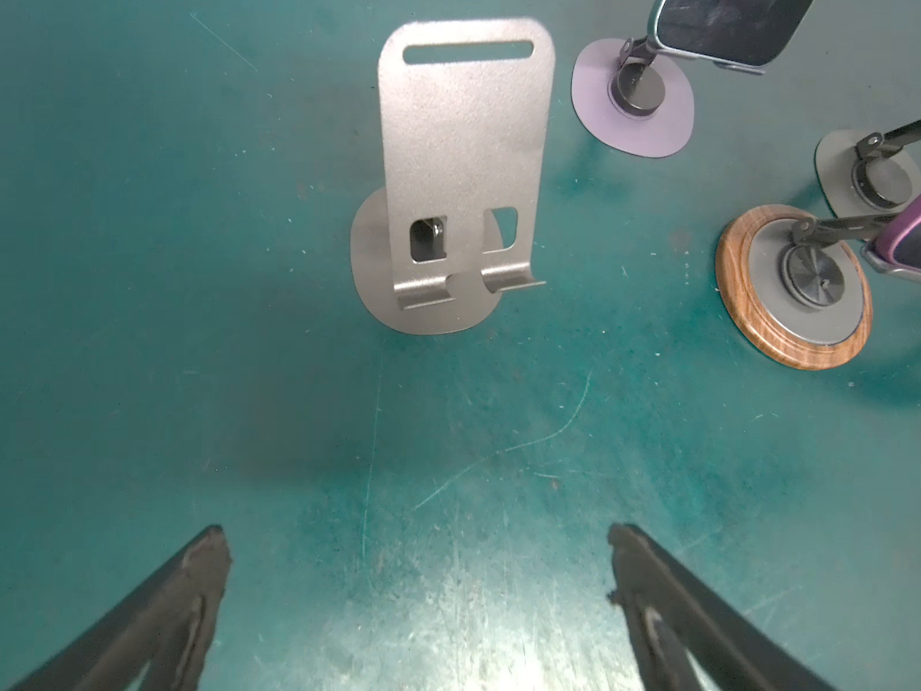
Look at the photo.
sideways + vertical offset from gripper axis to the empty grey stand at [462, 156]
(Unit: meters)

Go 0.017 meters to the right and 0.078 meters up.

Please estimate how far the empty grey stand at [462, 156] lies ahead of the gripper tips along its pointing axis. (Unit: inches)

3.3 inches in the pointing direction.

